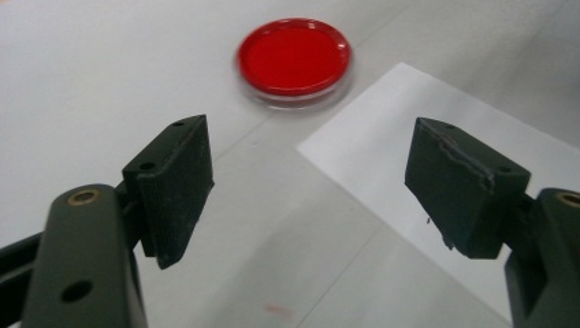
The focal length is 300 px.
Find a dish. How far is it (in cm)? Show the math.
Location: (294, 58)
Edge pixels: (237, 60), (350, 60)
Apparent span = 350 - 237 = 113 px
True span: about 7.3 cm
Distance from the camera = focal length * true span / apparent span = 300 * 7.3 / 113 = 19.4 cm
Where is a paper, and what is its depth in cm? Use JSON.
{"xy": [380, 141], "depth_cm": 17.0}
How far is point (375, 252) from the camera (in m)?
0.136
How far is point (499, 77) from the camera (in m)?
0.193
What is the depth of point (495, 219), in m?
0.063
